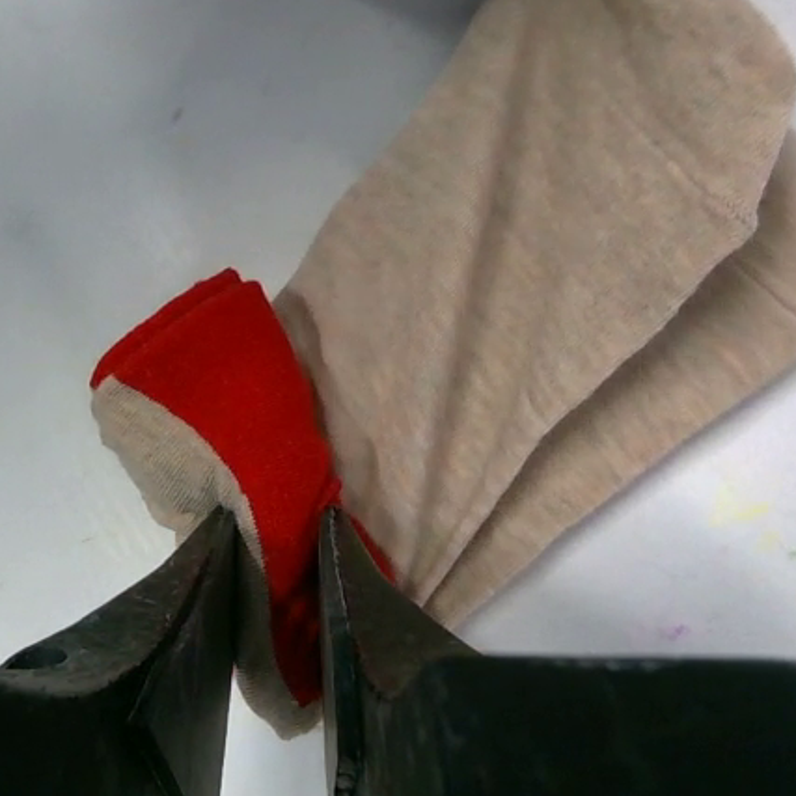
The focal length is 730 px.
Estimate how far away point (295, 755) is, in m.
0.165
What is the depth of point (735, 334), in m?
0.133
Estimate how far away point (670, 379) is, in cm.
13.6
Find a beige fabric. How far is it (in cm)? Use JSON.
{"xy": [496, 340], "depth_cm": 14.4}
